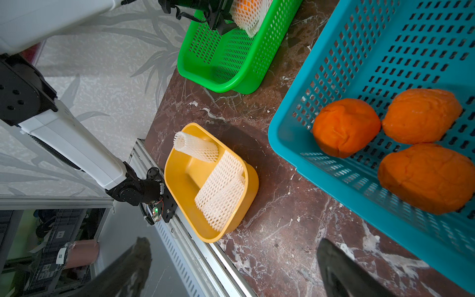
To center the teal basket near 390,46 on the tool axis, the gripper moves 9 inches to the right and 4 inches up.
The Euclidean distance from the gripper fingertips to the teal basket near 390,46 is 13 inches.
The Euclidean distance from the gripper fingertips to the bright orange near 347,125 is 7 inches.
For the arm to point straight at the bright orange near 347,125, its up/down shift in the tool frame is 1 inch up.
